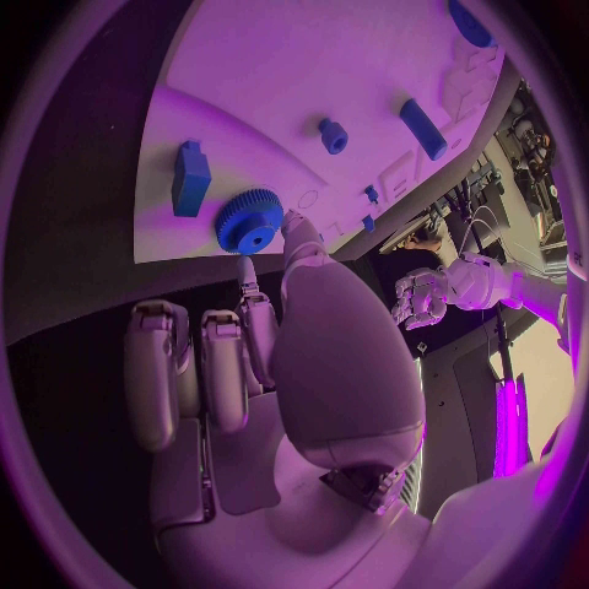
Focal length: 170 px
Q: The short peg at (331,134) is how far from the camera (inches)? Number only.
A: 3
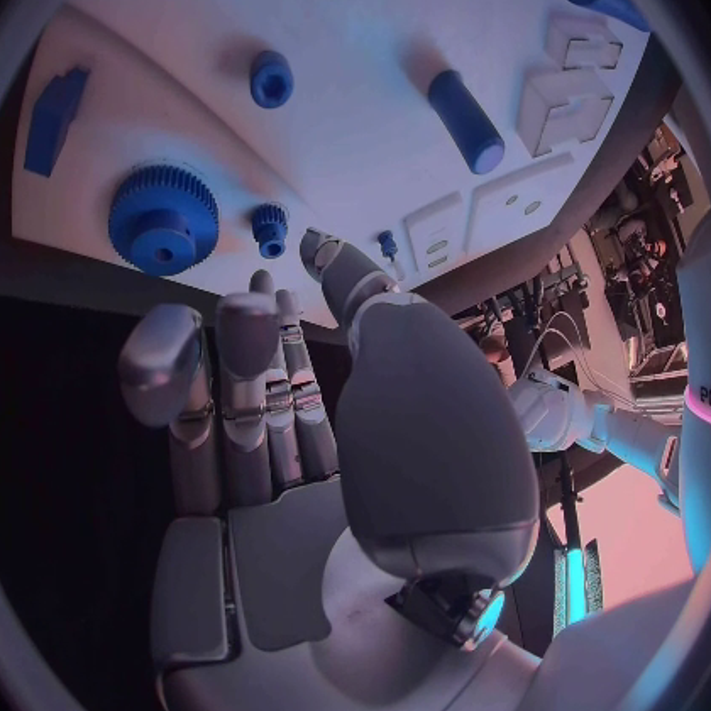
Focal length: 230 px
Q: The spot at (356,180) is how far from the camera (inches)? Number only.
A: 5
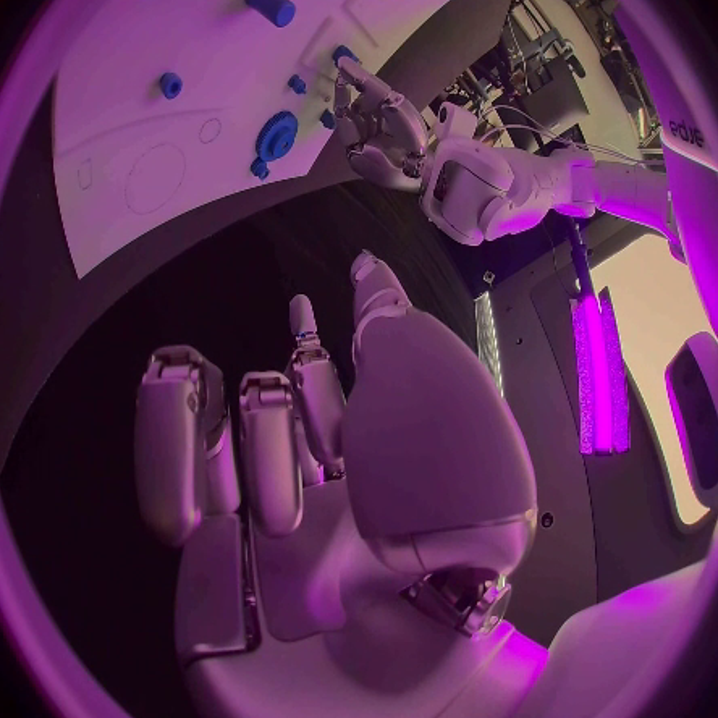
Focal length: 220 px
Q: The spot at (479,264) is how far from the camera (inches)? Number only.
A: 90
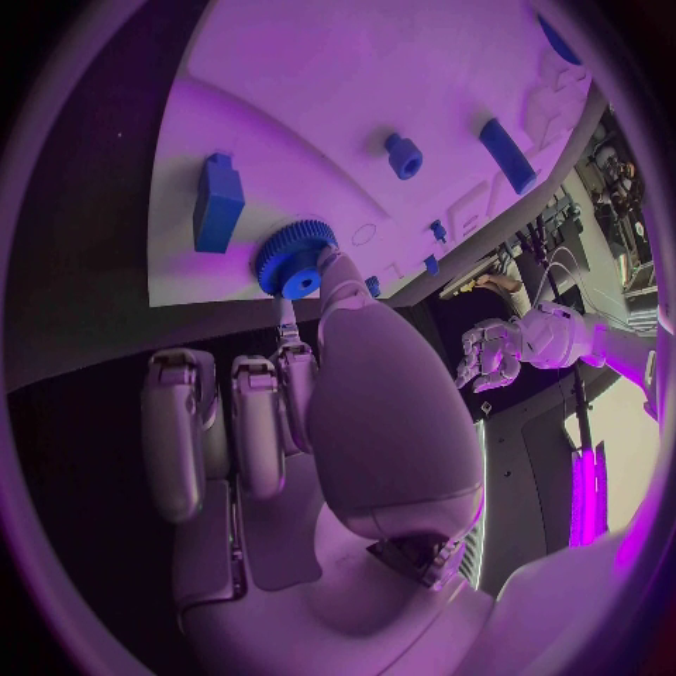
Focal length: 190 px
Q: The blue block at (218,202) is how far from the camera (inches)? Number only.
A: 2
